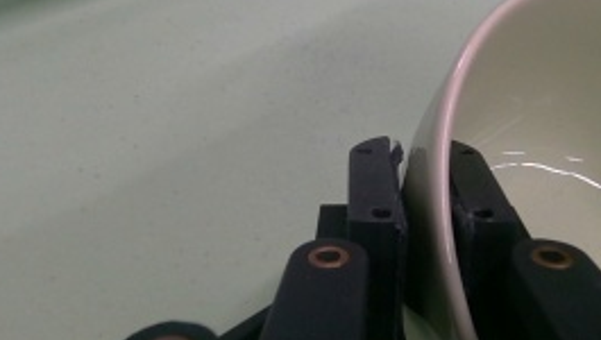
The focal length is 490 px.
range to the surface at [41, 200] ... 5 inches.
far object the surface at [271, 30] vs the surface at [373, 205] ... The surface at [271, 30].
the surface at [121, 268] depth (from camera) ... 5 inches.
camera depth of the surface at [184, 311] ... 5 inches.
